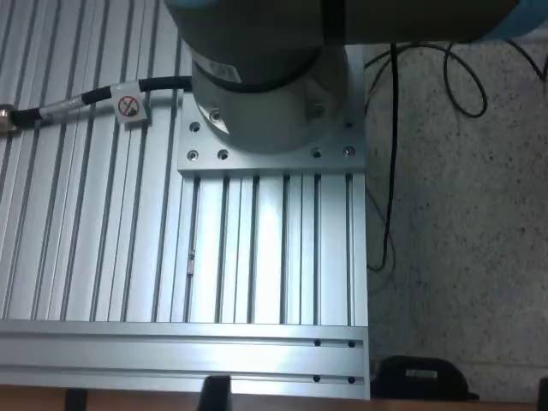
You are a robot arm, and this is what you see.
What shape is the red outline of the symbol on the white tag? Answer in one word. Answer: Circle
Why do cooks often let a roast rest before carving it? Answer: Resting helps the meat hold on to its juices when it is cut.
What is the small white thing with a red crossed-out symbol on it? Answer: A warning tag
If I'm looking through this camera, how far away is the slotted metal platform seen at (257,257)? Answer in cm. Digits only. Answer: 49.0
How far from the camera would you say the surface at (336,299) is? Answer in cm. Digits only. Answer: 46.9
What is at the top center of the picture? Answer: It is the base of a robot arm, bolted to a metal plate.
